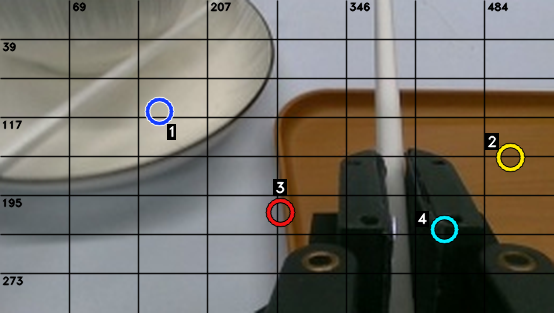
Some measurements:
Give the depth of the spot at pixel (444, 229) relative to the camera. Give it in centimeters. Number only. 7.2
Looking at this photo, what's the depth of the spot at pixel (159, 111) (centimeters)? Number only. 24.3
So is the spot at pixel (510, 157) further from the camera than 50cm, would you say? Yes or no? No
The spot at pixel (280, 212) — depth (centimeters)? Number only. 21.3
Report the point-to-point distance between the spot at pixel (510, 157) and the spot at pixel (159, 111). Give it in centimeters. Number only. 19.1
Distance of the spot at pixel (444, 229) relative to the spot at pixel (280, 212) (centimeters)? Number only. 14.5
